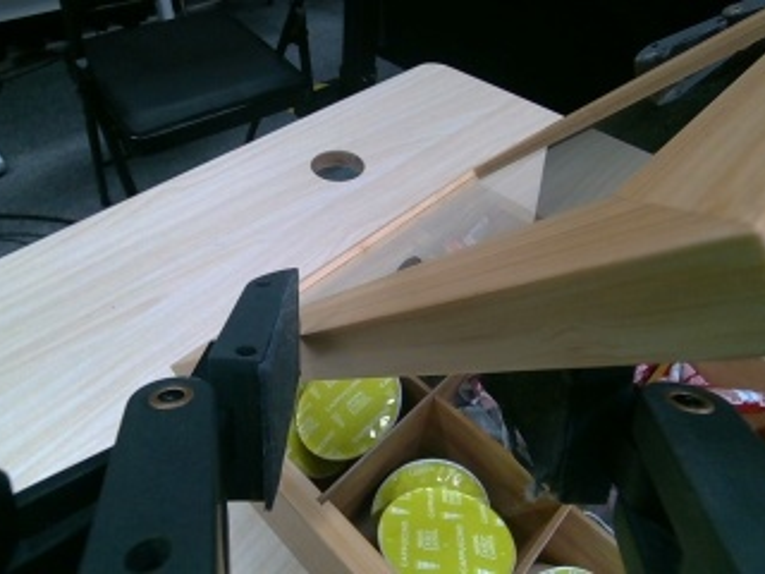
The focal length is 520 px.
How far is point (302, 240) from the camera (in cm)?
41.2
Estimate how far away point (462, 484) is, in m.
0.225
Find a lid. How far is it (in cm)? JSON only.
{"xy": [443, 532], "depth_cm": 20.6}
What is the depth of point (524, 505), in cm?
21.8
